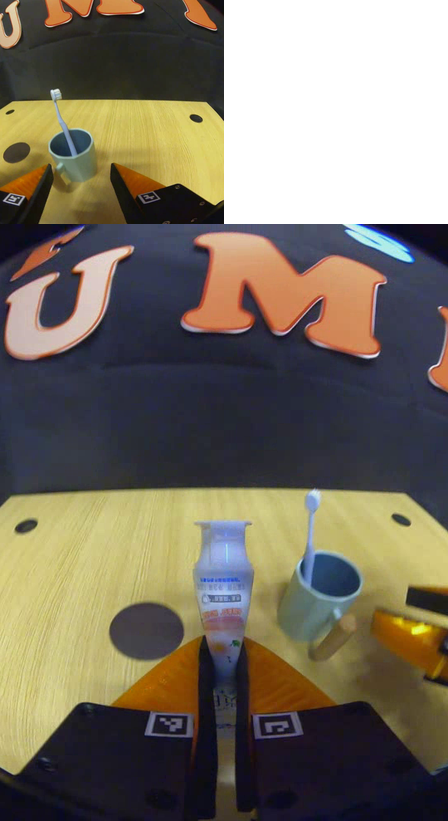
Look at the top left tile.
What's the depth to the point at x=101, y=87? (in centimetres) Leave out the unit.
49.1
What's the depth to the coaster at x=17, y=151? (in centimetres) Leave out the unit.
26.8
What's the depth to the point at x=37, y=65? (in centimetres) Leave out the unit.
45.3
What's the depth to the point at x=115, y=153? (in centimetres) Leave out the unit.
27.7
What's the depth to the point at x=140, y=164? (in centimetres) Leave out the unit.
24.7
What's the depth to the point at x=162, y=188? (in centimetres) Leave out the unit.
7.8
